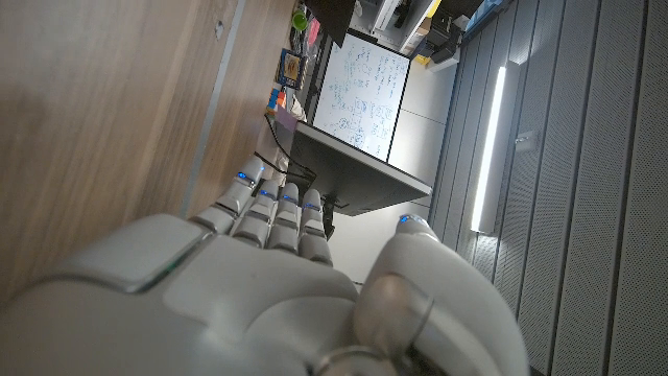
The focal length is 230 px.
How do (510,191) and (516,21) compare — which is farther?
(516,21)

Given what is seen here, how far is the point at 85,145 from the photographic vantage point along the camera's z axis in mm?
121

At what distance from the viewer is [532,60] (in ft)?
5.417

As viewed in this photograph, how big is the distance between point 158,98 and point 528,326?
1.899 m

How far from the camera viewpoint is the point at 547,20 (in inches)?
63.37

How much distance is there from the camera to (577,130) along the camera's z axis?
1.299m

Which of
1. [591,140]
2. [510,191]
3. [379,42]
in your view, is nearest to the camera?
[591,140]

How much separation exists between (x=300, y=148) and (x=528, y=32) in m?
2.153

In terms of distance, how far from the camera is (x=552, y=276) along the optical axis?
1.281 metres

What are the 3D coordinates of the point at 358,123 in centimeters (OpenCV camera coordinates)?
(24.2, -53.8, 192.3)

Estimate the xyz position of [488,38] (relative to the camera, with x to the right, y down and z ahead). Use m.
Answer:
(1.429, -1.287, 2.071)

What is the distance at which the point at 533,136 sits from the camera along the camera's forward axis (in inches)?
60.23

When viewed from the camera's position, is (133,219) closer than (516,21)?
Yes

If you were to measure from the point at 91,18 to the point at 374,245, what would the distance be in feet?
7.721

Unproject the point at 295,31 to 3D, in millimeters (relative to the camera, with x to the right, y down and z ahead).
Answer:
(-113, -504, 779)

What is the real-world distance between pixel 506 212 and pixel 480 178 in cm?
27.9

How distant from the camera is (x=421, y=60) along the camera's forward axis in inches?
87.66

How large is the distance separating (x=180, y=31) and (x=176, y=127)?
0.224 feet

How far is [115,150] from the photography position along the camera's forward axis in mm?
141

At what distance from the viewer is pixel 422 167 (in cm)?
236.3

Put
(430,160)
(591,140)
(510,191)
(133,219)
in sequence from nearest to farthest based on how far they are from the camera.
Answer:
(133,219) → (591,140) → (510,191) → (430,160)

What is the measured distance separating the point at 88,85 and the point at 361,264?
2339 mm

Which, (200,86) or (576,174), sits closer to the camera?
(200,86)
